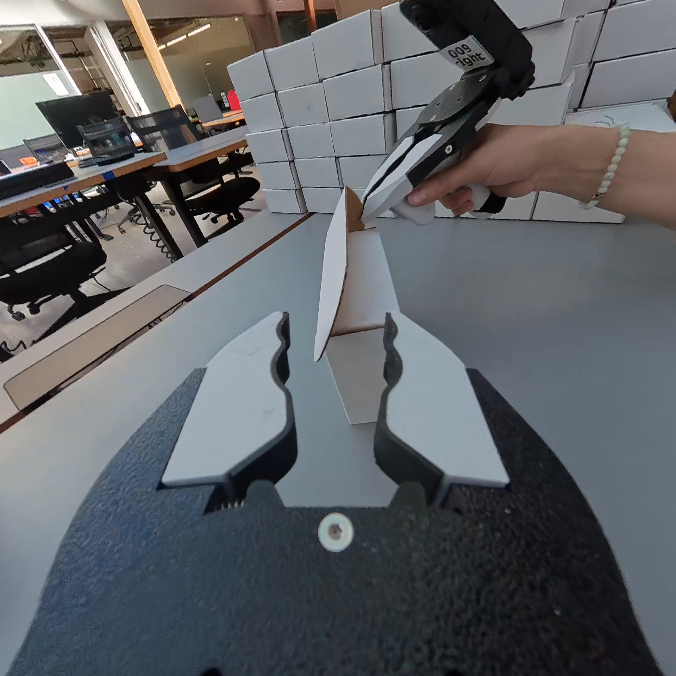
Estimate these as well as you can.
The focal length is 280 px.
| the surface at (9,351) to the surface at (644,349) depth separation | 1162 millimetres. |
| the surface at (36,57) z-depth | 4637 millimetres. |
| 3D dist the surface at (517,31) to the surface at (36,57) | 8009 millimetres. |
